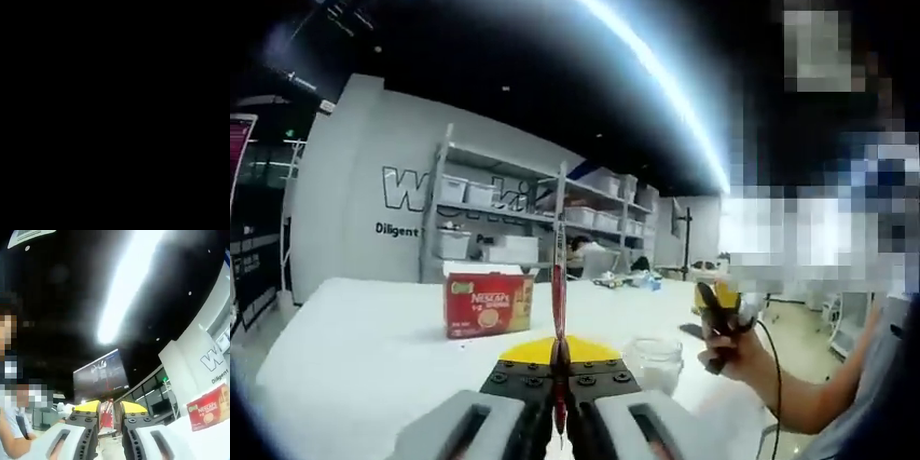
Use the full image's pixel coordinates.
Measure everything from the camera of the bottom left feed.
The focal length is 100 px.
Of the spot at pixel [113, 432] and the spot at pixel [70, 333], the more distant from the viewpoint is the spot at pixel [70, 333].
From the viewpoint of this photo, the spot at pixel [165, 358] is 2.83 meters away.
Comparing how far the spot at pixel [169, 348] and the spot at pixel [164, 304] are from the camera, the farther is the spot at pixel [169, 348].
